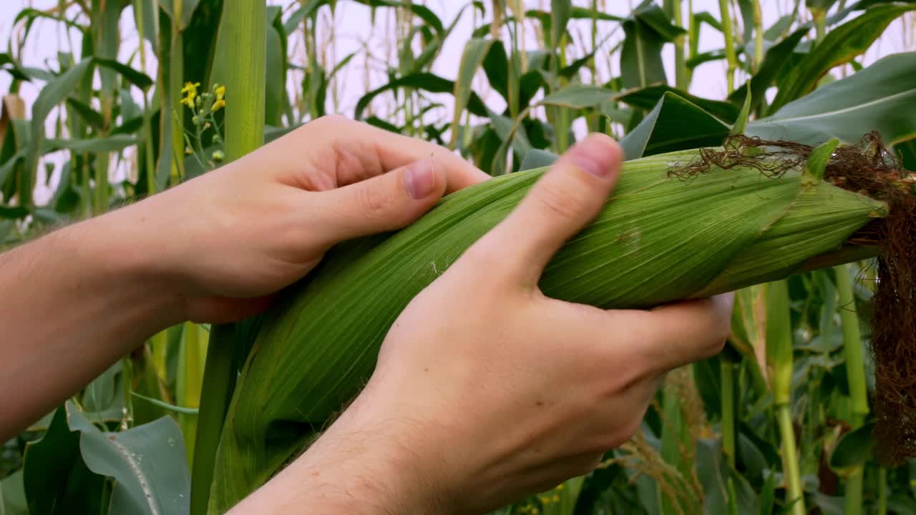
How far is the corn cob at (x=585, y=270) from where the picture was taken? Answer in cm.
42.8 cm.
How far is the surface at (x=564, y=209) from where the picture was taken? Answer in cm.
41.3 cm.
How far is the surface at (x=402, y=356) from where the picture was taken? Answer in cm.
40.9 cm.
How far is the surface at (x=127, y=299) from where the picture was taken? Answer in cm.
49.7 cm.
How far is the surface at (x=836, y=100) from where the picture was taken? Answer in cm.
56.7 cm.
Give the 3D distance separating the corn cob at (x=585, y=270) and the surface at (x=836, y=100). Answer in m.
0.213 m.
